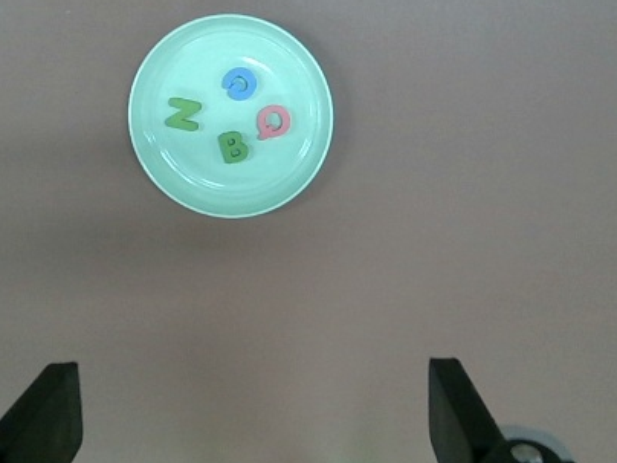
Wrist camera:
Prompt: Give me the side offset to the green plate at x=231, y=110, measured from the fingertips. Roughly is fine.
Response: left by 5 cm

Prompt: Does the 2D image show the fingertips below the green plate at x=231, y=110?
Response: yes

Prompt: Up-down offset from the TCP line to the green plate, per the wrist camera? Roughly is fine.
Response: up by 5 cm

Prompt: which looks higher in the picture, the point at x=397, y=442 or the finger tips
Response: the finger tips

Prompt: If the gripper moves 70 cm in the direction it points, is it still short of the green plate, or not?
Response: no

